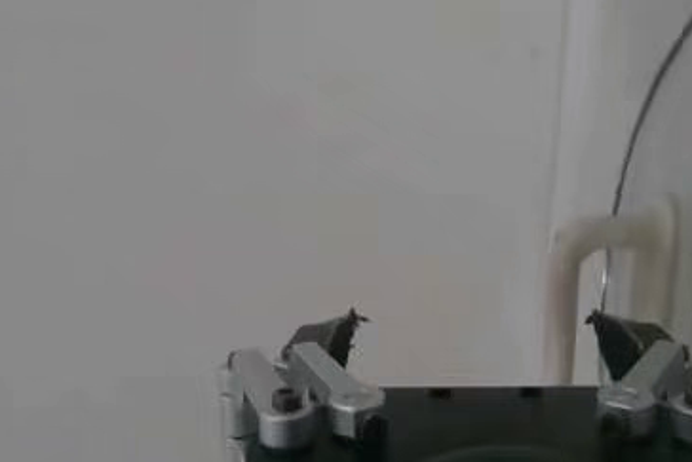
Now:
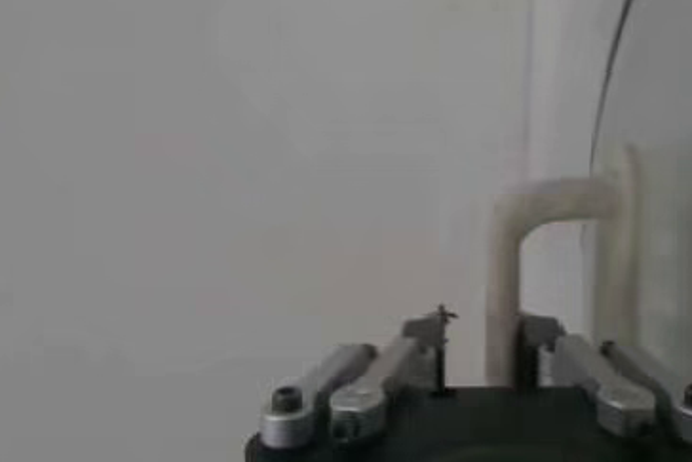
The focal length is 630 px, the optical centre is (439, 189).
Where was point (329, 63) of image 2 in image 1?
[376, 91]
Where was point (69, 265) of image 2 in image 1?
[131, 263]
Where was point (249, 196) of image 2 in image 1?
[297, 209]
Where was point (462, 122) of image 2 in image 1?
[495, 150]
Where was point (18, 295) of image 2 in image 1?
[84, 289]
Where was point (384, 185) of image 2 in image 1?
[420, 204]
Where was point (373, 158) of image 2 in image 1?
[411, 179]
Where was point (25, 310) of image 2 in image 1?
[90, 303]
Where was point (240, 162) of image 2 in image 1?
[290, 177]
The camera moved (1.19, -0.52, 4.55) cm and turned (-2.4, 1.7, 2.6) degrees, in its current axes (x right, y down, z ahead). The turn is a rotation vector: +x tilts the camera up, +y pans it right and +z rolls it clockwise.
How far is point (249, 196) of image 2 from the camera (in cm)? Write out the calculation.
Same point in image 1: (297, 209)
Lens distortion: small
Without the rotation = (297, 209) rotated by (2.4, -1.7, -2.6) degrees = (278, 190)
Disparity in x = 278 - 249 = 29 px
Pixels from centre = 278 - 439 = -161 px
Depth = (focal length * move right - pixels from centre * move ahead) / disparity = (630 * 1.19 - (-161) * 4.55) / 29 = (749.7 - (-732.55)) / 29 = 1482.25 / 29 = 51.1 cm
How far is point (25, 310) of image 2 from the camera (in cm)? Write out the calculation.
Same point in image 1: (90, 303)
Lens distortion: small
Without the rotation = (90, 303) rotated by (2.4, -1.7, -2.6) degrees = (73, 294)
Disparity in x = 73 - 25 = 48 px
Pixels from centre = 73 - 439 = -366 px
Depth = (focal length * move right - pixels from centre * move ahead) / disparity = (630 * 1.19 - (-366) * 4.55) / 48 = (749.7 - (-1665.3)) / 48 = 2415 / 48 = 50.3 cm
